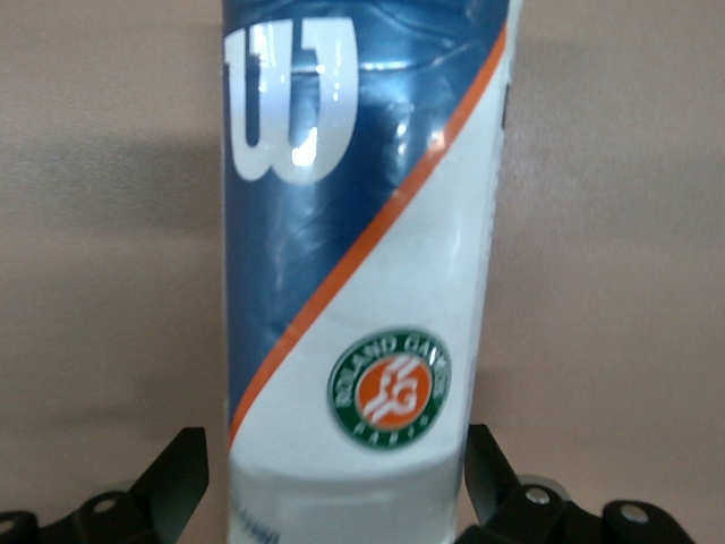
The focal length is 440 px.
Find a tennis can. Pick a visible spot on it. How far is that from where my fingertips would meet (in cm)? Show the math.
Where the fingertips would meet: at (336, 433), depth ≈ 16.4 cm
Tennis can: at (363, 283), depth ≈ 9.5 cm
Ahead = object depth − fingertip depth = 9.5 − 16.4 = -6.9 cm
Right of the fingertips ≈ 1.0 cm
Down from the fingertips ≈ -5.8 cm
Straight-line distance = √(ahead² + right² + down²) = √((-6.9)² + 1.0² + (-5.8)²) = 9.1 cm
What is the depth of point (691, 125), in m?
0.148
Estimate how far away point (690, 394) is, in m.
0.171
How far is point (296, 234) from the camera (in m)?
0.093
